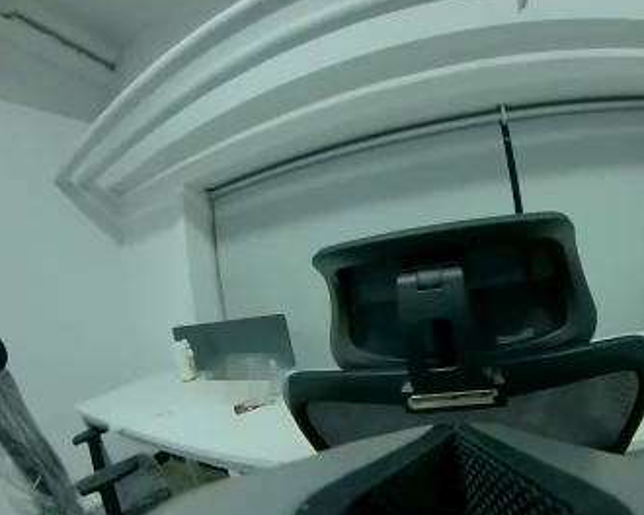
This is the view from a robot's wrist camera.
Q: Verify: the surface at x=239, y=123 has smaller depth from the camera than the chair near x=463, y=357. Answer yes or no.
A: no
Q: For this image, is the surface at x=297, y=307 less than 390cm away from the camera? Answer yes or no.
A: yes
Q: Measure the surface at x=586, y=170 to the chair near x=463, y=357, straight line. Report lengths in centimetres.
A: around 126.4cm
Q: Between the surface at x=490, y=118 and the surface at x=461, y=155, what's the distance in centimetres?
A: around 21.5cm
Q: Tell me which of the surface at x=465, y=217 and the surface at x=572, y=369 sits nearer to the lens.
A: the surface at x=572, y=369
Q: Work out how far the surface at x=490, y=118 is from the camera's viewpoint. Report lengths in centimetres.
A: around 108.7cm
